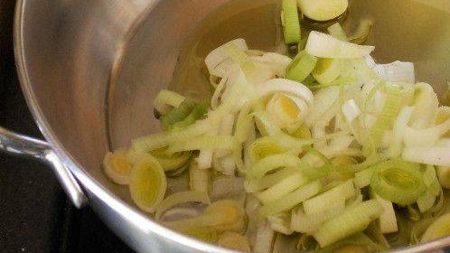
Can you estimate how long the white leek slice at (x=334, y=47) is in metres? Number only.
0.025
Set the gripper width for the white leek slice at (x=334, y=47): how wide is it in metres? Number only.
0.007
